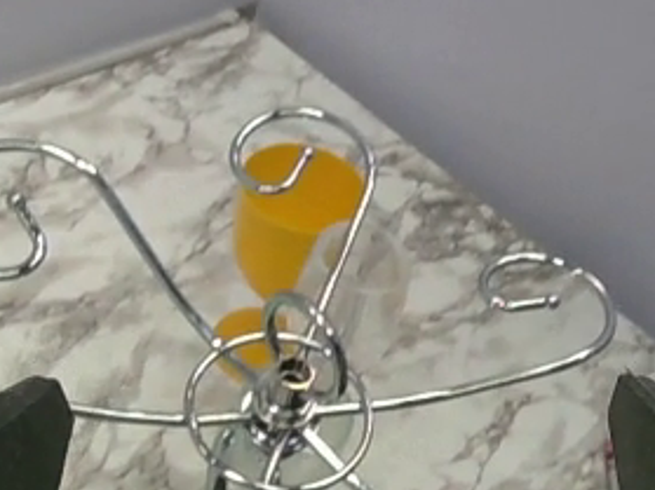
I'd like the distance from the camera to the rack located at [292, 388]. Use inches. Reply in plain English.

The rack located at [292, 388] is at a depth of 10.6 in.

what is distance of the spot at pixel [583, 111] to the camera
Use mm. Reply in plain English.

The spot at pixel [583, 111] appears at a camera distance of 822 mm.

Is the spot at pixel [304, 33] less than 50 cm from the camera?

no

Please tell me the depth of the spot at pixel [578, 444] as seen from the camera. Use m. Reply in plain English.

From where the picture was taken, the spot at pixel [578, 444] is about 0.708 m away.

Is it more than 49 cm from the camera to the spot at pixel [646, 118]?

yes

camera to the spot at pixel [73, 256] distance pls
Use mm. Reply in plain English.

The spot at pixel [73, 256] is at a depth of 722 mm.

